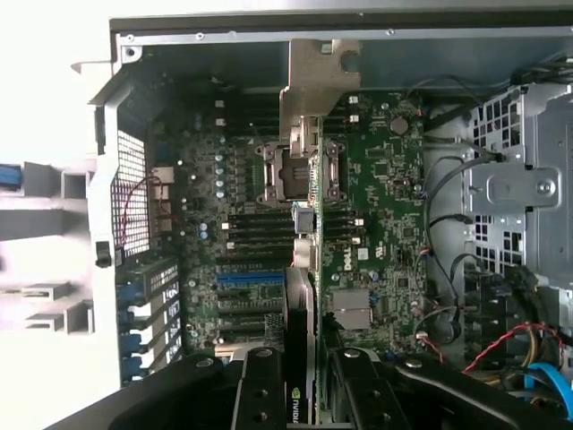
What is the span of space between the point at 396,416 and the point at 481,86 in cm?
42.3

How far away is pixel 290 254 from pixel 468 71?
265 mm

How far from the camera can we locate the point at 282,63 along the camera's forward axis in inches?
12.67

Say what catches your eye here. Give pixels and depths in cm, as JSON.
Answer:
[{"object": "processor socket", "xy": [273, 170], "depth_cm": 39.8}, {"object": "motherboard", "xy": [376, 180], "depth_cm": 40.6}, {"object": "gpu", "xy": [303, 305], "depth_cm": 13.8}]

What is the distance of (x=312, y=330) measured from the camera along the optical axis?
13.0cm

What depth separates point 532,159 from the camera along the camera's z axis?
330mm

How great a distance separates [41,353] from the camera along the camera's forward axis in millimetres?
420

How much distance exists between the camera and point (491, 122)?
0.379 m

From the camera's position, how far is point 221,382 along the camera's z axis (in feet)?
0.315

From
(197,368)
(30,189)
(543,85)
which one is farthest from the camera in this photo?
(30,189)

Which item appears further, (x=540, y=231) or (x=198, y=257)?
(x=198, y=257)

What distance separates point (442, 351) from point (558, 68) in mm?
312

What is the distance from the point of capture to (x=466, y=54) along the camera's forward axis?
0.303 m

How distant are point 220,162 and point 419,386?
0.345 meters

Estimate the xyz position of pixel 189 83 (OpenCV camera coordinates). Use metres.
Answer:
(-0.098, -0.138, 0.357)

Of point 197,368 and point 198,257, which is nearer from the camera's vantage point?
point 197,368

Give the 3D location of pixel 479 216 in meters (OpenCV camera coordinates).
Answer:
(0.225, -0.003, 0.407)

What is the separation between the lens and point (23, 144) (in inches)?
16.43
